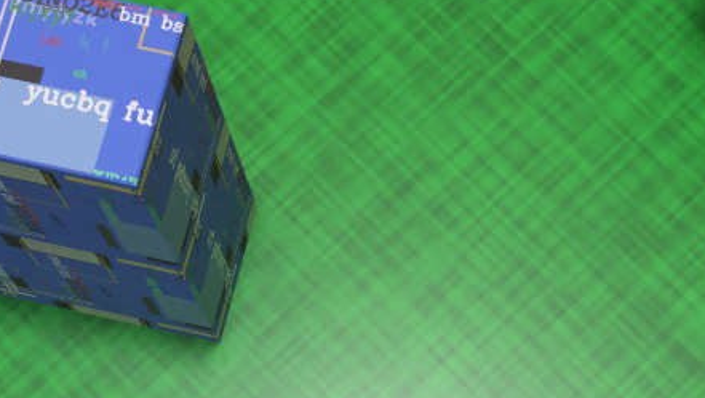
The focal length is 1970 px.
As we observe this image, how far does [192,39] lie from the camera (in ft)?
2.039

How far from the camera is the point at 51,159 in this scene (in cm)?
59.4

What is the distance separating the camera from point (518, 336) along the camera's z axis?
76.4cm

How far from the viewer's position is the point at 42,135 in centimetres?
59.7

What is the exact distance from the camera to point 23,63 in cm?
60.5

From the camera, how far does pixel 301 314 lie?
773mm

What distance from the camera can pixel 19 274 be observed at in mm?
740

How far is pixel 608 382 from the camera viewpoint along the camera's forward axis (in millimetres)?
756
